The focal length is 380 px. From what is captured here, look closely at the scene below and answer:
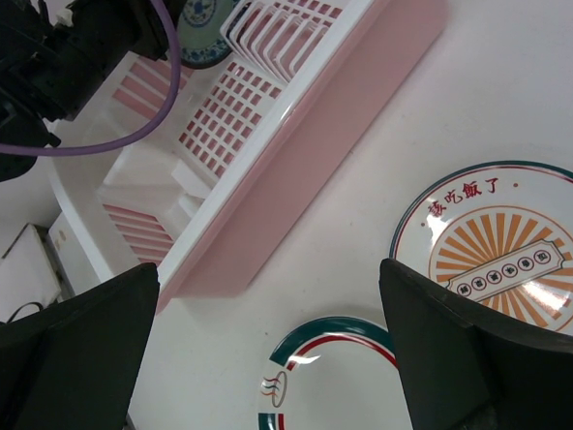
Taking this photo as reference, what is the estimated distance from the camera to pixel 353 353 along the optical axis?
352 millimetres

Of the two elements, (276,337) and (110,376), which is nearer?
(110,376)

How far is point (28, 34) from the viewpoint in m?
0.288

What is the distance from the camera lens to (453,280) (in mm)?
330

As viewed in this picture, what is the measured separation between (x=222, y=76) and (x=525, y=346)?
0.534 m

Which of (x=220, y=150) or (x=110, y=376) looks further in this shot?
(x=220, y=150)

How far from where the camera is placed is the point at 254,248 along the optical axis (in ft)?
1.265

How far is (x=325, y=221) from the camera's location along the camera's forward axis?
0.410m

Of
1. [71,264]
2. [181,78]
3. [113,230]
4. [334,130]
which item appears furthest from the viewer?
[71,264]

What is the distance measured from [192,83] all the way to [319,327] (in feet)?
1.247

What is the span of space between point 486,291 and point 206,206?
23.8 cm

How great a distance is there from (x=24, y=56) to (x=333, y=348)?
1.181 ft

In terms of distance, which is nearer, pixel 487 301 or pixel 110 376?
pixel 110 376

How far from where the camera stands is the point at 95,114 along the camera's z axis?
483mm

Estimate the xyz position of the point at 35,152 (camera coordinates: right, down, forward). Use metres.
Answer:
(-0.217, -0.054, 0.325)

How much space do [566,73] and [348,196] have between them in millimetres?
217

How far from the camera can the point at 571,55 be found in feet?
1.098

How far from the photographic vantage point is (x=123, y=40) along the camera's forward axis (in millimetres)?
354

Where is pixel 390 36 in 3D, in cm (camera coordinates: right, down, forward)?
(9.0, -15.5, 33.2)

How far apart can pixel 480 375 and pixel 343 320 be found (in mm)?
293

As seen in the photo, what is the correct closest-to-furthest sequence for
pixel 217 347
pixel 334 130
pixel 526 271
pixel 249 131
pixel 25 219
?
1. pixel 526 271
2. pixel 334 130
3. pixel 217 347
4. pixel 249 131
5. pixel 25 219

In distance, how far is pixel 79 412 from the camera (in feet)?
0.296

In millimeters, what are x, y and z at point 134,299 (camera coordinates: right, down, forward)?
(-50, 28, 124)
